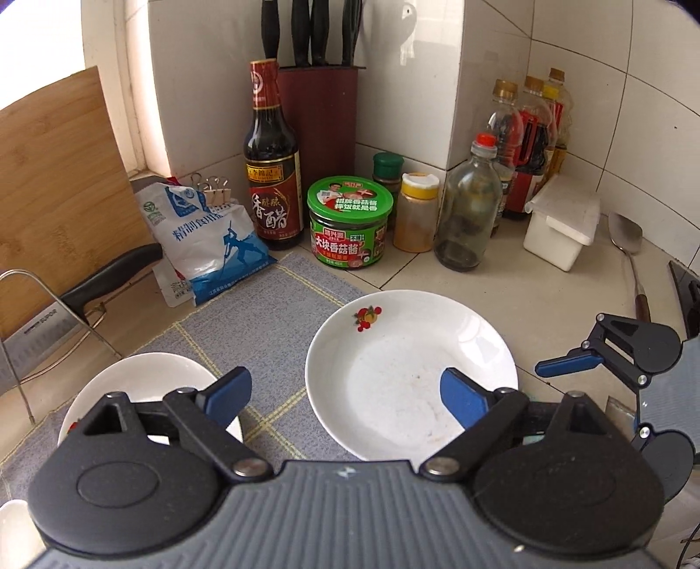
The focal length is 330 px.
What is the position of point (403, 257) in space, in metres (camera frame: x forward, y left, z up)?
(0.423, -0.074, 0.049)

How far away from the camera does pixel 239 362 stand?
0.973ft

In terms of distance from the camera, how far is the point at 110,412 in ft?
0.24

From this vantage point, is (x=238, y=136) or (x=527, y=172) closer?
(x=238, y=136)

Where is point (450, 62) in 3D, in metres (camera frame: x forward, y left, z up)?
(0.299, -0.122, 0.273)

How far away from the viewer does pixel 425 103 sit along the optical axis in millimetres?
353

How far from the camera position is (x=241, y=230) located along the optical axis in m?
0.37

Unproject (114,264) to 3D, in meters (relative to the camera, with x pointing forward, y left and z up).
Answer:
(0.270, 0.236, 0.031)

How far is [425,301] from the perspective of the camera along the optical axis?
317 mm

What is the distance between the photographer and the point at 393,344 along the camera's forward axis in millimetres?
307

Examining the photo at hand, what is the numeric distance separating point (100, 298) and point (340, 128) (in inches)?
14.20

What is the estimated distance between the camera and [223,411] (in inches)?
4.51

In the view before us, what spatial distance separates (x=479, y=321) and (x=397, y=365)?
0.295 ft

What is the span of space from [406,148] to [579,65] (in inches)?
20.82

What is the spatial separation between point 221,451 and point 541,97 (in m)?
0.59

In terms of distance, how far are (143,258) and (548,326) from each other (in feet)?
1.52

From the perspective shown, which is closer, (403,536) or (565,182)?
(403,536)

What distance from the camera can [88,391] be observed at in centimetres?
22.3

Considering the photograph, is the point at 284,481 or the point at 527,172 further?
the point at 527,172

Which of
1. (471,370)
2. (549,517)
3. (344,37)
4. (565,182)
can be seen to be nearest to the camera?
(549,517)

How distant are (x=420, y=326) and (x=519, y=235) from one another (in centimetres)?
29.7

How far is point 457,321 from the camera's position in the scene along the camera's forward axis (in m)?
0.31

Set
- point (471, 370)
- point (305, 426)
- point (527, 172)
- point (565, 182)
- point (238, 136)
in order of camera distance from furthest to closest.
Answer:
point (565, 182) > point (527, 172) > point (238, 136) > point (471, 370) > point (305, 426)
